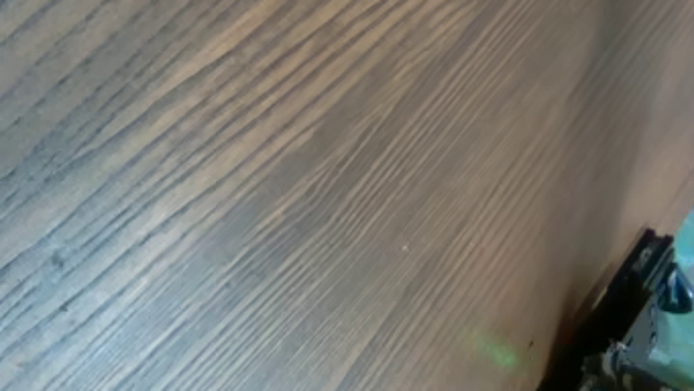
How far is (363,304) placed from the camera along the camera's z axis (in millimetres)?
296

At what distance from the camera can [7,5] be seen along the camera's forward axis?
0.488ft

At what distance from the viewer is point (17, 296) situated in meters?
0.175

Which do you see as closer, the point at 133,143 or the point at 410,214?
the point at 133,143

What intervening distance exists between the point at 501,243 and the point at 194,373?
0.198m

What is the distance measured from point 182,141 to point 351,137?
7.6 cm

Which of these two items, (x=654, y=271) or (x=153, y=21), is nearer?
(x=153, y=21)

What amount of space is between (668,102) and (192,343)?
1.314 ft

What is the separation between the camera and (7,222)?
0.546 feet

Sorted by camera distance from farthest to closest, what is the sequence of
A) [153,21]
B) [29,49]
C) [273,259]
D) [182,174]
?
1. [273,259]
2. [182,174]
3. [153,21]
4. [29,49]

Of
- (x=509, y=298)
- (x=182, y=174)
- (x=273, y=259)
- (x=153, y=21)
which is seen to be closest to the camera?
(x=153, y=21)

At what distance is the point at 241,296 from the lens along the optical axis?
240mm

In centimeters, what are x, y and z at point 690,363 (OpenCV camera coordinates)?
(71.0, 34.7, 146.1)

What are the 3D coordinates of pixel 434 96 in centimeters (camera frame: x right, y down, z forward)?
(3.6, -4.2, 28.4)

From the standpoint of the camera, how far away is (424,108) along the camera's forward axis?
0.925ft

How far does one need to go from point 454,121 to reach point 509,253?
114 millimetres

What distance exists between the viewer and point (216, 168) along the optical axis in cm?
21.2

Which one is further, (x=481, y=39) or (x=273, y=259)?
(x=481, y=39)

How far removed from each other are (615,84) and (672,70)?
90 millimetres

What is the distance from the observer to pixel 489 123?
1.062 feet

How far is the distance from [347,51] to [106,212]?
0.103m

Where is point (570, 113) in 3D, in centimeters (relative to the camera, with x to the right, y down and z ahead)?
(12.5, -4.7, 38.3)

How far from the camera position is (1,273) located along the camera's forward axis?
0.557 ft
